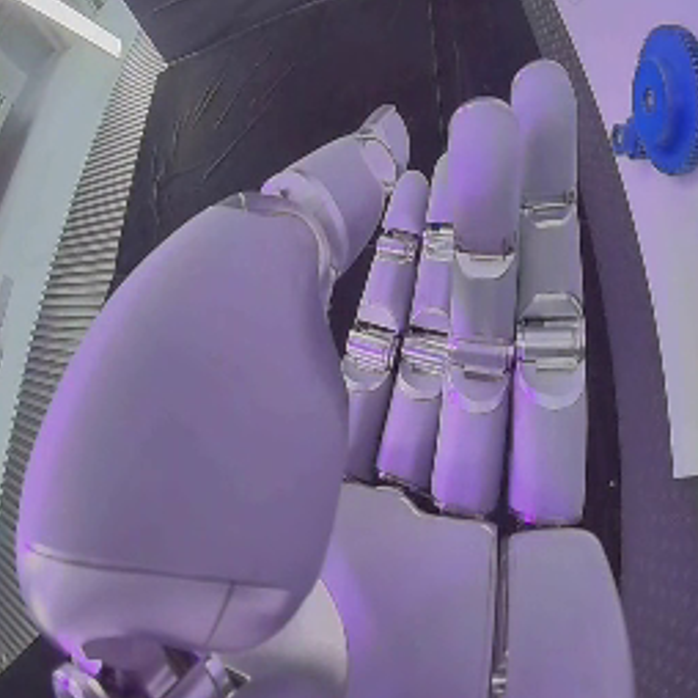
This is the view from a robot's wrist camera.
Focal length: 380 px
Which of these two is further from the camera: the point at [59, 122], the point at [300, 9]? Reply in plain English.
Checking the point at [59, 122] against the point at [300, 9], the farther from the camera turns out to be the point at [59, 122].
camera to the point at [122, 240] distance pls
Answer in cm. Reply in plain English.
The point at [122, 240] is at a depth of 97.3 cm.
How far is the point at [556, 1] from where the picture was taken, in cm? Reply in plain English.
The distance between the lens and the point at [556, 1] is 25.0 cm.
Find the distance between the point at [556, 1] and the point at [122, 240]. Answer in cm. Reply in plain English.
The vector from the point at [556, 1] to the point at [122, 240] has a length of 115.2 cm.
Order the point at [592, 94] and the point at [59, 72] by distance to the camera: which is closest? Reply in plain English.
Comparing how far the point at [592, 94] and the point at [59, 72] are from the camera, the nearer is the point at [592, 94].
